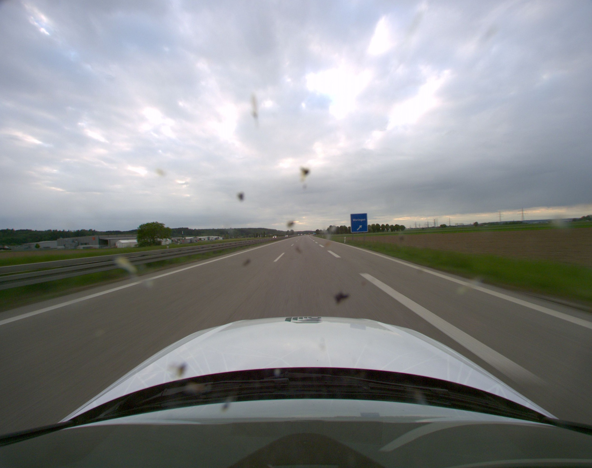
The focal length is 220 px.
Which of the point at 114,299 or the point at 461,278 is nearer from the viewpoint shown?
the point at 114,299

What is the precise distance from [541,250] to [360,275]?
91.1 ft

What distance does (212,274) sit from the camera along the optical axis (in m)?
8.97

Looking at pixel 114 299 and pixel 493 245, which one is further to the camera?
pixel 493 245

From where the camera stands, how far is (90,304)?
17.1 ft

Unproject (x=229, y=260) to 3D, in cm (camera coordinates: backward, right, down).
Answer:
(-1369, -435, 172)

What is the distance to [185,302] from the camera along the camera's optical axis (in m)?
5.18

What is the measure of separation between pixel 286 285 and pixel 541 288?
21.5 ft

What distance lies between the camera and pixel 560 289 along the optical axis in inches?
209

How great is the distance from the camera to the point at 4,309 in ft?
16.3

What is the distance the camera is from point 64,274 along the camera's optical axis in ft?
21.8

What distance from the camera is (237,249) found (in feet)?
76.1

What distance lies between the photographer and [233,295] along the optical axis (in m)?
5.70

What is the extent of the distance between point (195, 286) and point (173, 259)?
23.8 feet

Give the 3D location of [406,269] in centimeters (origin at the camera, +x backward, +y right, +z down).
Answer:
(-931, 448, 151)

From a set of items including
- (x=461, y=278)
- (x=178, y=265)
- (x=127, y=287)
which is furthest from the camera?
(x=178, y=265)

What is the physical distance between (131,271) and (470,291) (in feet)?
39.7

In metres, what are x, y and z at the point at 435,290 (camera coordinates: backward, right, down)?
(-5.86, 3.58, 1.50)

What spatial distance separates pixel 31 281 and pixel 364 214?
1420 inches

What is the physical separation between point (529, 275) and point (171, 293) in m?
9.92

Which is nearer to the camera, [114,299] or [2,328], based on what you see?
[2,328]

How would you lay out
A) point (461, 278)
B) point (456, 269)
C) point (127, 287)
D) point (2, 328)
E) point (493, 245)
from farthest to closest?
1. point (493, 245)
2. point (456, 269)
3. point (461, 278)
4. point (127, 287)
5. point (2, 328)

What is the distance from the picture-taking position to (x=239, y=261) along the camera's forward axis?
43.6 ft
